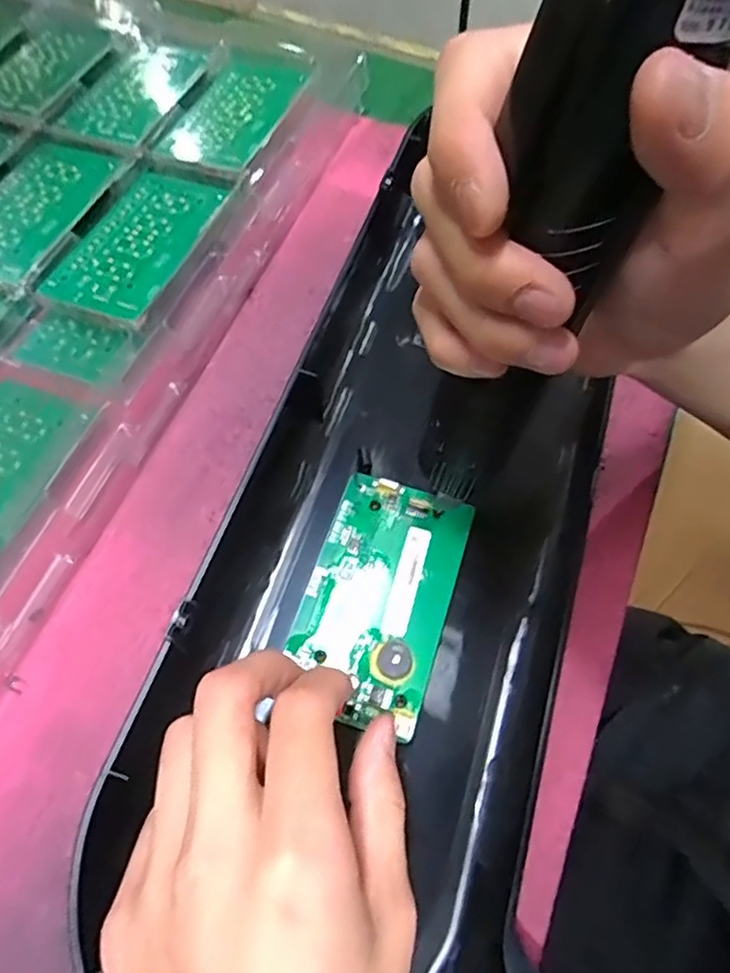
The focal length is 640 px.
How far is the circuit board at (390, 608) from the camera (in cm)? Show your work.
Edge pixels: (416, 487), (343, 724)
Real span ≈ 10.6 cm
Apparent span = √((416 − 343)² + (724 − 487)²) = 248 px
Depth = focal length × real span / apparent span = 640 × 10.6 / 248 = 27.4 cm
